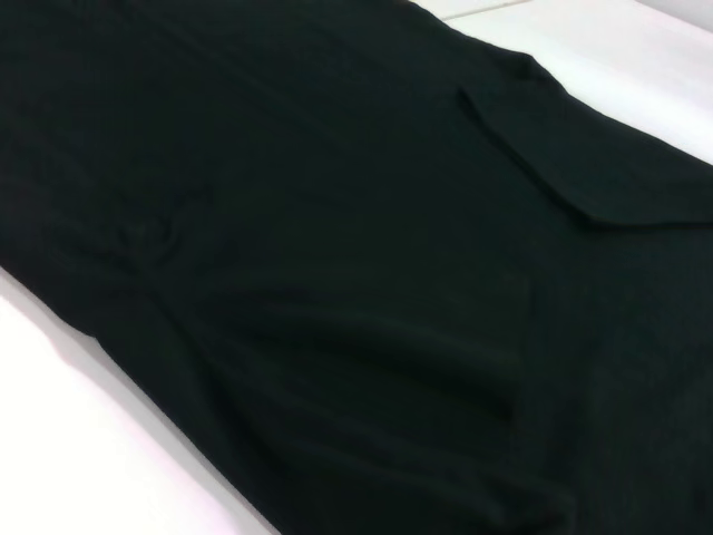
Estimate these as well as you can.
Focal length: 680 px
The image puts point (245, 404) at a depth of 256 millimeters.
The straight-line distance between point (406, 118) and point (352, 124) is 43 millimeters.
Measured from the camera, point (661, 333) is 342 millimeters away.
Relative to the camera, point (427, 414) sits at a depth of 271 millimeters.
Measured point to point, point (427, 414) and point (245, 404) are 72 millimeters apart.
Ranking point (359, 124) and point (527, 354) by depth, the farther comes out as point (359, 124).
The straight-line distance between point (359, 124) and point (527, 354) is 208 millimeters.
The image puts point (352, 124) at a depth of 447 millimeters.
